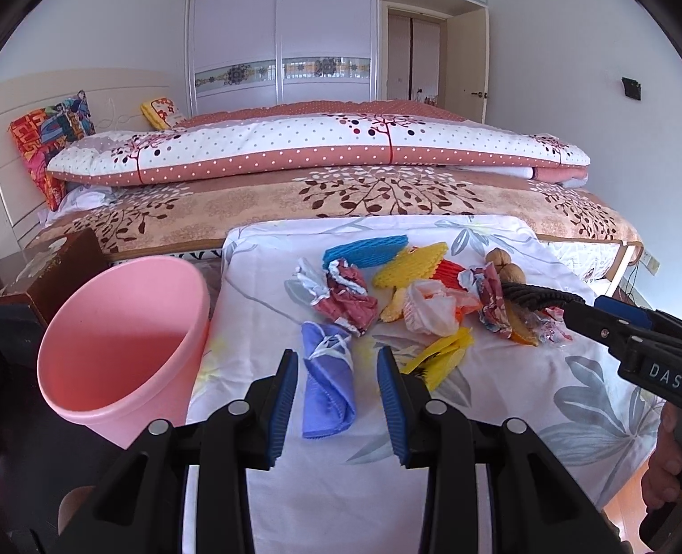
**Question:** So how far away from us is the folded purple cloth in this picture? I need it in cm. Tell me briefly. If something is missing from the image, reply 'None'.
**Answer:** Roughly 17.1 centimeters.

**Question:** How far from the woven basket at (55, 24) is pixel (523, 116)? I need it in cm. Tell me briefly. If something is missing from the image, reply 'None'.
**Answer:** None

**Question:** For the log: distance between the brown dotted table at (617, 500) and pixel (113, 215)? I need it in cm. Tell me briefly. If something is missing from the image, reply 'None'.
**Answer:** None

**Question:** Any floral-clothed table in view? Yes or no?
**Answer:** yes

